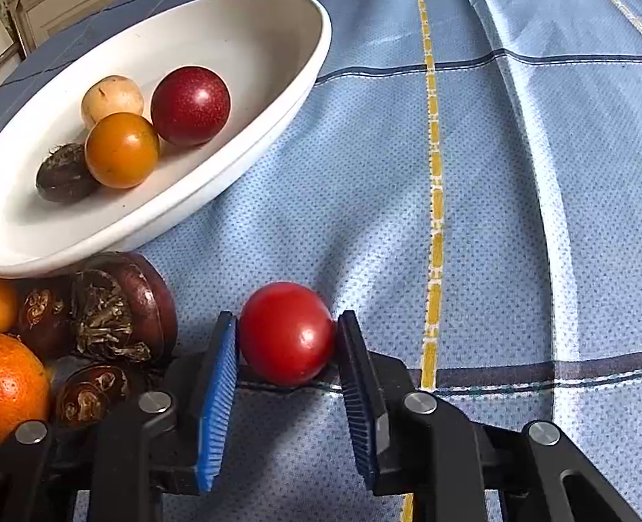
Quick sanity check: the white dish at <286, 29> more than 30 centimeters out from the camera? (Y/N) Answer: N
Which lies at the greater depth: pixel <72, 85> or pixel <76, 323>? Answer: pixel <72, 85>
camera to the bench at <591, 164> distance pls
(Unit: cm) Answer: 14.0 centimeters
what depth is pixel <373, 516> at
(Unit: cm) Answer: 9.9 centimeters
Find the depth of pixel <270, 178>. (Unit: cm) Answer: 18.3 centimeters
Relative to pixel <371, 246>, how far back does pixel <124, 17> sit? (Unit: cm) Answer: 29.0 centimeters
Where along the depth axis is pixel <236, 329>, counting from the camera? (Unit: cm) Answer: 12.2 centimeters
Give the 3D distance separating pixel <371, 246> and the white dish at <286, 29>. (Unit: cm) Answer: 16.3 centimeters
